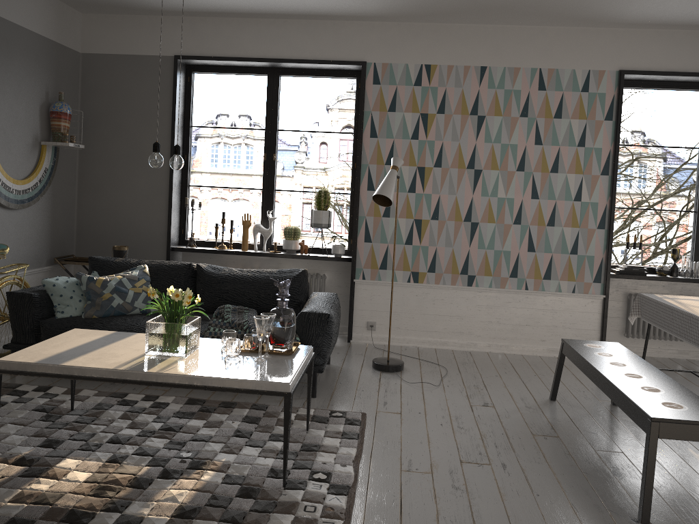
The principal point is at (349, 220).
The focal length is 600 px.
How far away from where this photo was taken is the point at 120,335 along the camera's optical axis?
3479mm

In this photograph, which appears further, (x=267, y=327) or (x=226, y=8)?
(x=226, y=8)

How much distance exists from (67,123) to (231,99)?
107 feet

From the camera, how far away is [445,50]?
18.2ft

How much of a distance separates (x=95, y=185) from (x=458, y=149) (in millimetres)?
3501

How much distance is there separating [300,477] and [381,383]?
1687 millimetres

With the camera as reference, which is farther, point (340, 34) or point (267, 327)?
point (340, 34)

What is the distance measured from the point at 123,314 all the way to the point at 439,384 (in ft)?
7.88

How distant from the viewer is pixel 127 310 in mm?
4436

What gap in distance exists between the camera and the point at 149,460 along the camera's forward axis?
300 cm

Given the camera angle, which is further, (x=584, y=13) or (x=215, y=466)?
(x=584, y=13)

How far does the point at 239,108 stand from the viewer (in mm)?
37078

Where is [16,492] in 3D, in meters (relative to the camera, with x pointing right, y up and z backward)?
(-1.44, -1.18, -2.62)

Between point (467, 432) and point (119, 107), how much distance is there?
4359mm

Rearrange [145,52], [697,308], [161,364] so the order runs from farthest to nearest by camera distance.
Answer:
[145,52]
[697,308]
[161,364]

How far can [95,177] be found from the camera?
5876 mm

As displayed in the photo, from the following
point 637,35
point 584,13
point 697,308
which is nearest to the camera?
point 697,308

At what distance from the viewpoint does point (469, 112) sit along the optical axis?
555 centimetres

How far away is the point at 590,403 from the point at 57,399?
11.7 ft

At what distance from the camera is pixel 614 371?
11.3ft

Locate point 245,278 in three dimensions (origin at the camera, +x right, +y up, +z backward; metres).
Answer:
(-0.80, -0.45, -4.65)

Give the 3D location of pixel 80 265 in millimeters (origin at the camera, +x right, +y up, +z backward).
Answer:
(-2633, -434, -5905)

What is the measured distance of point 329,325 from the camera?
4.10 meters
